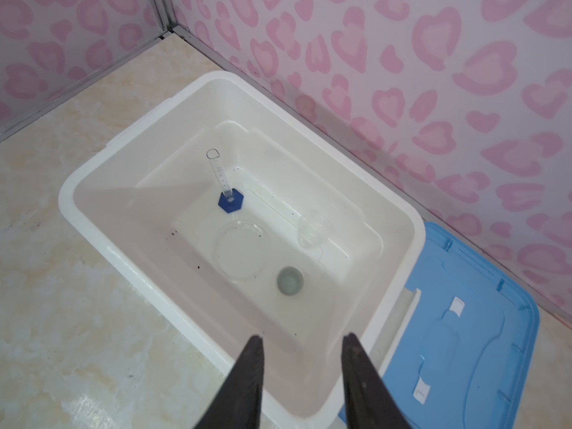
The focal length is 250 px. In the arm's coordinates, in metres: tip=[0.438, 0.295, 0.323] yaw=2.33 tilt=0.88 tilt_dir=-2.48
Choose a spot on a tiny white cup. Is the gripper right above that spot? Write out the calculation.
Tiny white cup: at (290, 280)
Going straight down, the gripper lands at: (273, 330)
Offset right in the picture ≈ 0.026 m
Offset up in the picture ≈ 0.068 m
Picture right, in the arm's axes = (cos(yaw), sin(yaw)) = (cos(2.33), sin(2.33)) = (-0.688, 0.725)
Picture up, in the arm's axes = (-sin(yaw), cos(yaw)) = (-0.725, -0.688)
Move = offset right × picture right + offset up × picture up = 0.026 × (-0.688, 0.725) + 0.068 × (-0.725, -0.688) = (-0.067, -0.028) m
Target = tip + move = (0.438, 0.295) + (-0.067, -0.028) = (0.371, 0.267) m
Length of the move = √((-0.067)² + (-0.028)²) = 0.073 m
Lined up (within 0.02 m)? 0.073 ≥ 0.02, so no
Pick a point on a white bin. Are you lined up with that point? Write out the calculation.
White bin: at (66, 198)
Going straight down, the gripper lands at: (273, 330)
Offset right in the picture ≈ -0.208 m
Offset up in the picture ≈ 0.113 m
Picture right, in the arm's axes = (cos(yaw), sin(yaw)) = (cos(2.33), sin(2.33)) = (-0.688, 0.725)
Picture up, in the arm's axes = (-sin(yaw), cos(yaw)) = (-0.725, -0.688)
Move = offset right × picture right + offset up × picture up = -0.208 × (-0.688, 0.725) + 0.113 × (-0.725, -0.688) = (0.061, -0.229) m
Target = tip + move = (0.438, 0.295) + (0.061, -0.229) = (0.499, 0.066) m
Length of the move = √(0.061² + (-0.229)²) = 0.237 m
Lined up (within 0.02 m)? 0.237 ≥ 0.02, so no
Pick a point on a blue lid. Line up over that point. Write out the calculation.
Blue lid: at (468, 350)
Going straight down, the gripper lands at: (273, 330)
Offset right in the picture ≈ 0.309 m
Offset up in the picture ≈ -0.030 m
Picture right, in the arm's axes = (cos(yaw), sin(yaw)) = (cos(2.33), sin(2.33)) = (-0.688, 0.725)
Picture up, in the arm's axes = (-sin(yaw), cos(yaw)) = (-0.725, -0.688)
Move = offset right × picture right + offset up × picture up = 0.309 × (-0.688, 0.725) + (-0.030) × (-0.725, -0.688) = (-0.191, 0.245) m
Target = tip + move = (0.438, 0.295) + (-0.191, 0.245) = (0.247, 0.540) m
Length of the move = √((-0.191)² + 0.245²) = 0.311 m
Already lined up (within 0.02 m)? 0.311 ≥ 0.02, so no
